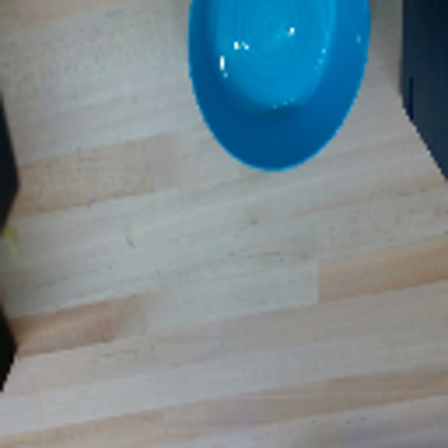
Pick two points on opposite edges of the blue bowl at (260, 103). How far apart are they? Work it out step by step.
Actual size ≈ 11.3 cm
Edge pixels: (194, 85), (358, 85)
Size in pixels = 358 − 194 = 164 px
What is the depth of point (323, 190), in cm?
35.6
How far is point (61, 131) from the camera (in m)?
0.338
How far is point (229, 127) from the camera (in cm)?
31.3
